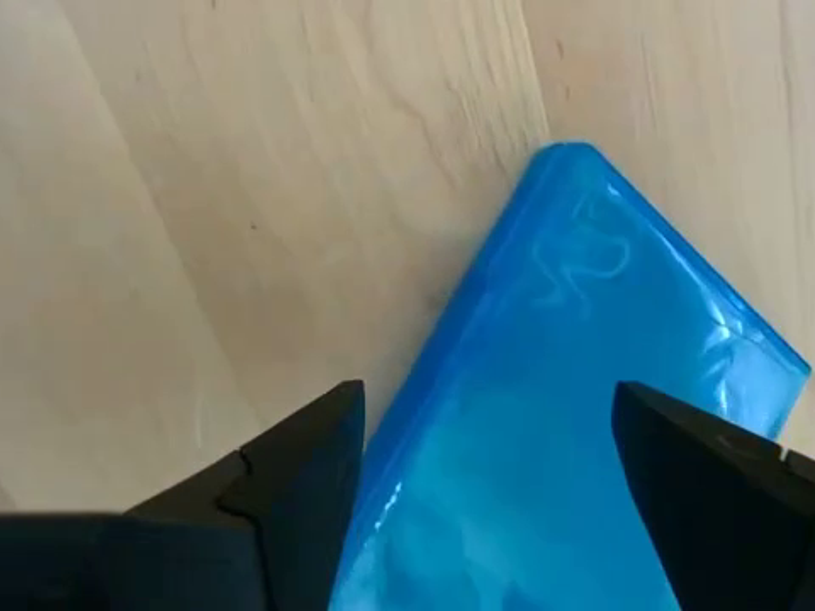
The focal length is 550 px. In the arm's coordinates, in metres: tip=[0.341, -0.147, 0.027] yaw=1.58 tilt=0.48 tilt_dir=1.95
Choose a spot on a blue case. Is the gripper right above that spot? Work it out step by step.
Blue case: pixel (496, 525)
Going straight down, the gripper lands at: (423, 360)
Offset right in the image ≈ 0.019 m
Offset up in the image ≈ -0.047 m
Image right, in the arm's axes = (cos(yaw), sin(yaw)) = (cos(1.58), sin(1.58)) = (-0.009, 1.000)
Image up, in the arm's axes = (-sin(yaw), cos(yaw)) = (-1.000, -0.009)
Move = offset right · image right + offset up · image up = 0.019 · (-0.009, 1.000) + (-0.047) · (-1.000, -0.009) = (0.047, 0.019) m
New position = tip + move = (0.341, -0.147) + (0.047, 0.019) = (0.388, -0.128) m
Length of the move = √(0.047² + 0.019²) = 0.051 m
Lined up (within 0.02 m)? 0.051 ≥ 0.02, so no
